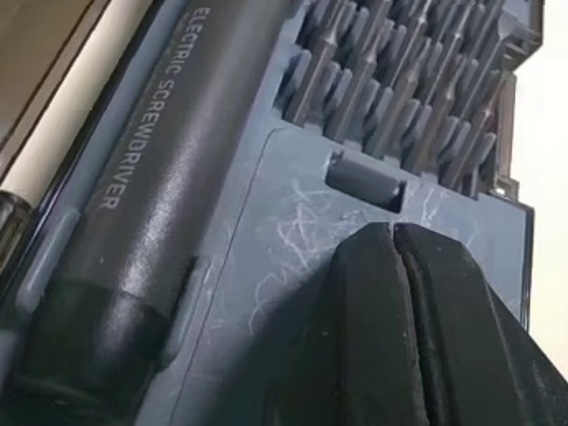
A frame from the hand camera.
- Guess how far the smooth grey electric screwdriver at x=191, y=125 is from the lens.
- 98mm
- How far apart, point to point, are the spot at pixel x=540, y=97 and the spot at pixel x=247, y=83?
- 100mm
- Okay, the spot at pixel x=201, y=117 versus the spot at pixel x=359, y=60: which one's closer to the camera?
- the spot at pixel x=201, y=117
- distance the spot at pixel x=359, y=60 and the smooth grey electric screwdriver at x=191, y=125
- 39mm
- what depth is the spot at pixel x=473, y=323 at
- 67mm
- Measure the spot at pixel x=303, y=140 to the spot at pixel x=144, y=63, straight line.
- 30mm
